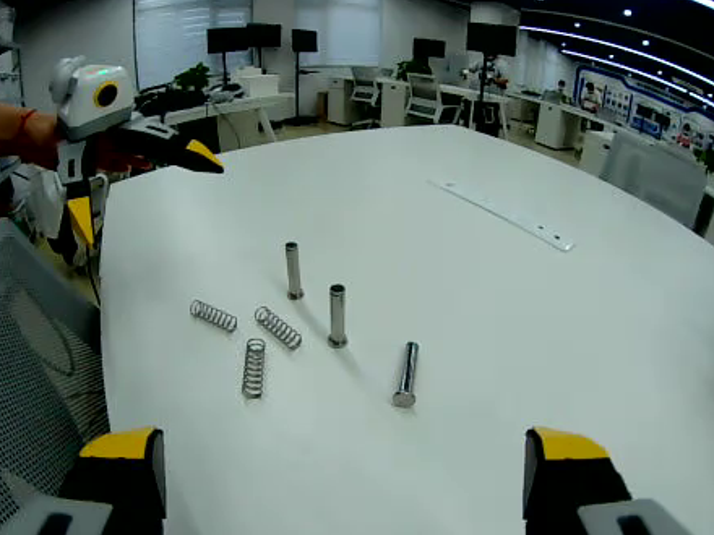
**What's the distance to the spot at pixel (568, 169) from the camera position in millimeters? No need to be exact.**
867 millimeters

**What's the camera depth reading for the spot at pixel (232, 443) in millimeters? No need to be exact.**
202 millimeters

**I need the actual distance from the spot at pixel (187, 149) to the spot at pixel (424, 461), not the on-screen one. Report lengths in millimeters. No need to be exact.**
342 millimeters

**How far into the scene is the spot at pixel (393, 96), counting from the camera in millimeters? No need to be exact.**
3675 millimeters

**Which is further off, the spot at pixel (440, 86) or the spot at pixel (489, 188)?**
The spot at pixel (440, 86)

**From the camera, how far is the spot at pixel (424, 461) in millimeters? No need to be exact.**
198 millimeters

